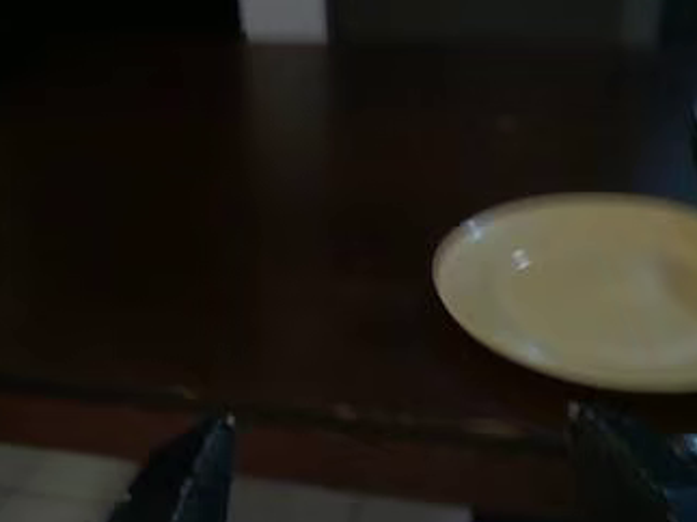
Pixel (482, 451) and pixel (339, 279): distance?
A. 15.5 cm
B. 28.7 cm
A.
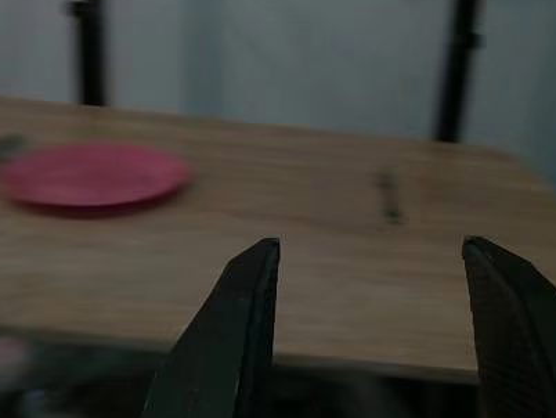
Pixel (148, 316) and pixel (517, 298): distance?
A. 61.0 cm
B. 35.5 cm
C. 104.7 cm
B.
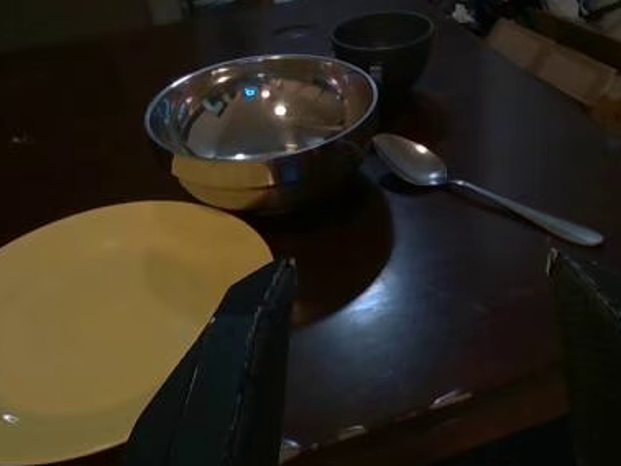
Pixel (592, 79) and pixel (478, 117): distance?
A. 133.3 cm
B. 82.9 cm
B.
